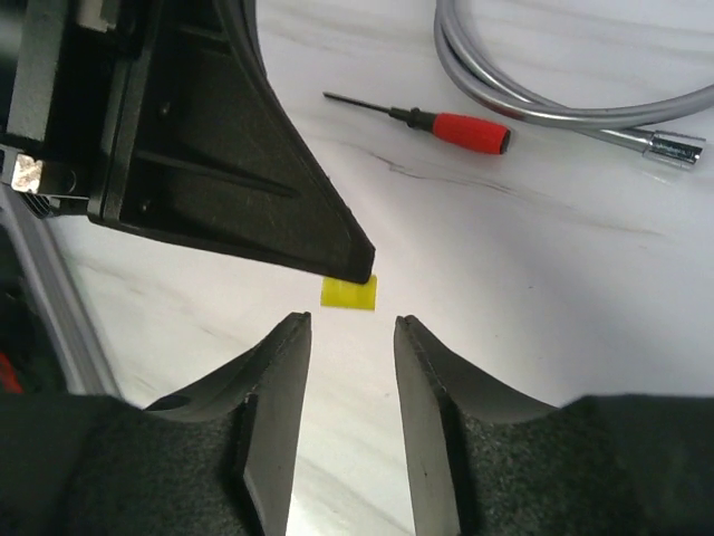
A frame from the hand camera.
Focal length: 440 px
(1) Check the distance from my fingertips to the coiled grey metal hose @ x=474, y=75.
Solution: 0.281 m, roughly.
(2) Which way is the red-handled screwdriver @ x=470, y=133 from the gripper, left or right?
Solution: Right, I think.
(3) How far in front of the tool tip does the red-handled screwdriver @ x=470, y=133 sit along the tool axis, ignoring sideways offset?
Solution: 0.204 m forward.
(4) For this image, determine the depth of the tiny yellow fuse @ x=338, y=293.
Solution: Roughly 0.149 m from the viewpoint.
